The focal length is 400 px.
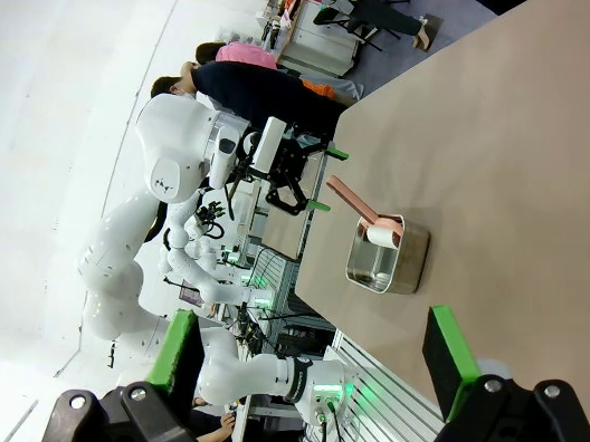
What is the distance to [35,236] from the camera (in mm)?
3578

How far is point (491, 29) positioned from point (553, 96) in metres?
0.222

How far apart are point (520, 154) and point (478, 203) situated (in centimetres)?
9.2

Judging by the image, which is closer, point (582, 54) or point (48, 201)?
point (582, 54)

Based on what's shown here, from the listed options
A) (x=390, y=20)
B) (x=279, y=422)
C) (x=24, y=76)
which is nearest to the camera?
(x=279, y=422)

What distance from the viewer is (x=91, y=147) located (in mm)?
3692

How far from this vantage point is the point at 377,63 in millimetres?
3495

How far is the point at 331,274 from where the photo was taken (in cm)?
97.2

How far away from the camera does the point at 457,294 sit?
0.508 metres

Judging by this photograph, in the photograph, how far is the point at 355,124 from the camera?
1.096m

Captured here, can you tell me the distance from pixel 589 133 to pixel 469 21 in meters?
2.248

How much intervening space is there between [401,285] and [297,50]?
3.587 m

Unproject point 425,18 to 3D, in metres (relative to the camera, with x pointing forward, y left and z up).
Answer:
(2.674, -0.960, 1.521)

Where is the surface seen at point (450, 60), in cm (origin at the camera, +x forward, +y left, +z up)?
(66.2, -28.1, 29.2)

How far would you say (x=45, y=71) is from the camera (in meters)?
3.442

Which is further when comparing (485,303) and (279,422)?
(279,422)

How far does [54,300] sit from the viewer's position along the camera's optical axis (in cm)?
370.3
